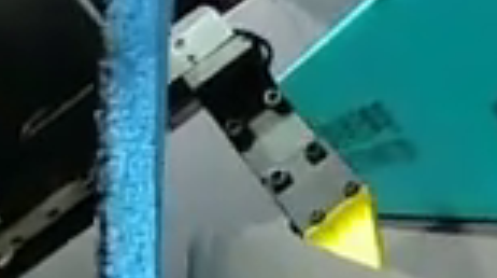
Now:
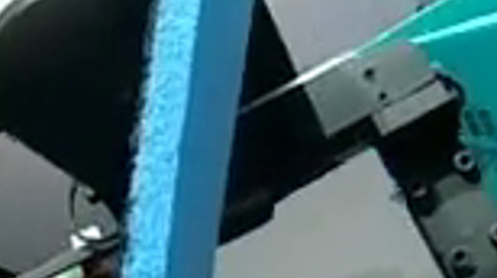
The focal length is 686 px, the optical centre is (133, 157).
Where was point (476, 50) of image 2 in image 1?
[353, 47]
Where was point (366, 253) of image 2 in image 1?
hidden
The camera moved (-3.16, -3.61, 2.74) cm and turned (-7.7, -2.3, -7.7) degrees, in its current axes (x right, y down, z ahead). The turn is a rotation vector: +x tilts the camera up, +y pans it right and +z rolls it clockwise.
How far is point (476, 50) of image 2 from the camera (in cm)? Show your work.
Match in image 1: (353, 47)
Lens distortion: too large to triangulate
Depth by eye ≈ 32.5 cm
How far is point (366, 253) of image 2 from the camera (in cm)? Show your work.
Match in image 1: hidden, so can't triangulate
Depth by eye ≈ 53.7 cm
